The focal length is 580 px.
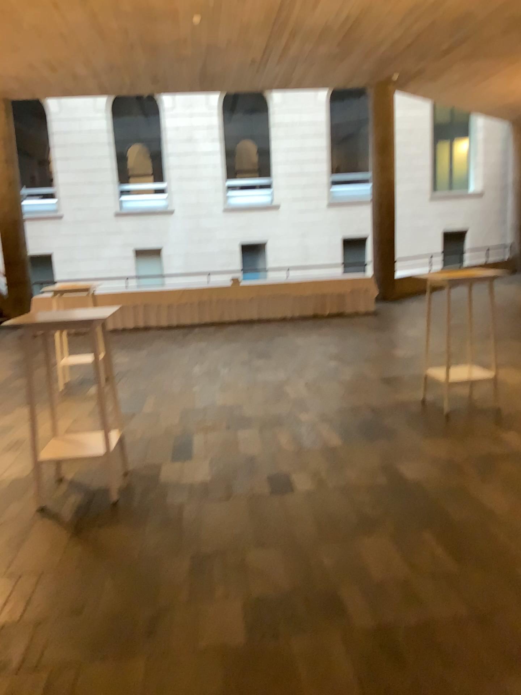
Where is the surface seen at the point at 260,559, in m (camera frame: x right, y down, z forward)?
(0.01, 1.11, 2.91)

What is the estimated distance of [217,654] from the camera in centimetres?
224

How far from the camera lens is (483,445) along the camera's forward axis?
4.32m

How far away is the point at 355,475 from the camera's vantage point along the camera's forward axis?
3.90 m

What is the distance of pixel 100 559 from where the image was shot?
2996mm

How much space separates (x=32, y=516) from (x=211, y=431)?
5.67 feet

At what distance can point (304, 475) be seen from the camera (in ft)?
12.9

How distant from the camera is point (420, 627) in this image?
2.35 metres

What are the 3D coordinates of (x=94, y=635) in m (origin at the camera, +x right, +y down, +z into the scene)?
(-0.68, 1.23, 2.40)

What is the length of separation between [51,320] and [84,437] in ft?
2.91

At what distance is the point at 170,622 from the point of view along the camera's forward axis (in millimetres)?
2455

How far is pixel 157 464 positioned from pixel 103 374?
906 mm

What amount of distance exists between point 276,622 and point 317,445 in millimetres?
2153

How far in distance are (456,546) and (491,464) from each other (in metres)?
1.18

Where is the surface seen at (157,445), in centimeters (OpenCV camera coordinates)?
(-83, 85, 467)

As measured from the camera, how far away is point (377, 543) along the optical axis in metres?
3.01

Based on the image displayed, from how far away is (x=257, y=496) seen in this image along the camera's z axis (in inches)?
143

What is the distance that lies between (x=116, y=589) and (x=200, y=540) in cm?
55
